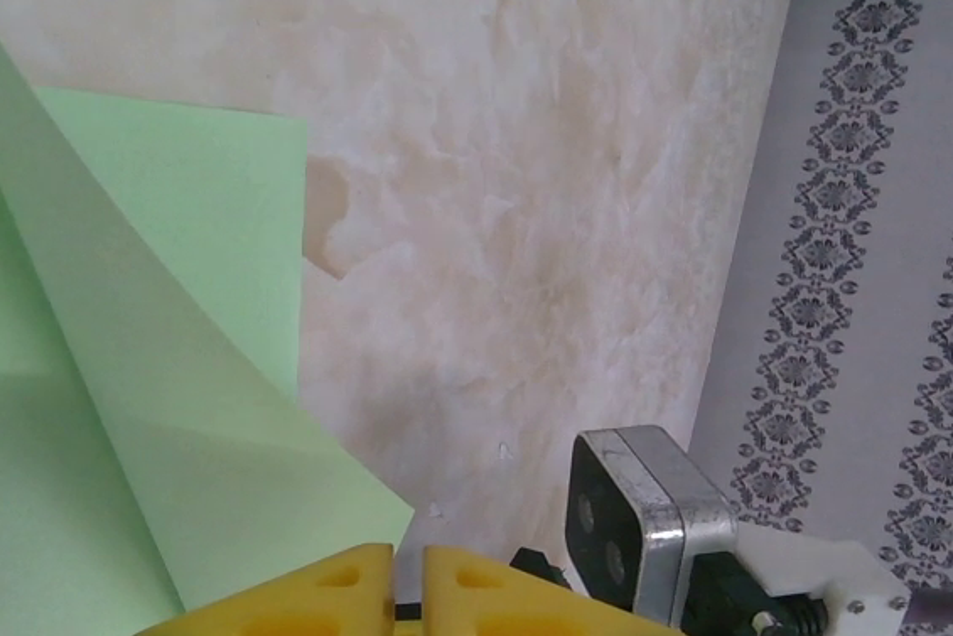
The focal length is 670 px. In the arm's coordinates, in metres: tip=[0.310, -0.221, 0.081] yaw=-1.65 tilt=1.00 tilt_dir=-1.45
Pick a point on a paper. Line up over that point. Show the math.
Paper: at (44, 431)
Where the gripper would land: (153, 467)
Offset right in the image ≈ -0.014 m
Offset up in the image ≈ 0.011 m
Image right, in the arm's axes = (cos(yaw), sin(yaw)) = (cos(-1.65), sin(-1.65)) = (-0.079, -0.997)
Image up, in the arm's axes = (-sin(yaw), cos(yaw)) = (0.997, -0.079)
Move = offset right × image right + offset up × image up = -0.014 × (-0.079, -0.997) + 0.011 × (0.997, -0.079) = (0.012, 0.013) m
Goal = tip + move = (0.310, -0.221) + (0.012, 0.013) = (0.322, -0.208) m
Distance to move = √(0.012² + 0.013²) = 0.018 m
Lined up already (within 0.02 m)? 0.018 < 0.02, so yes
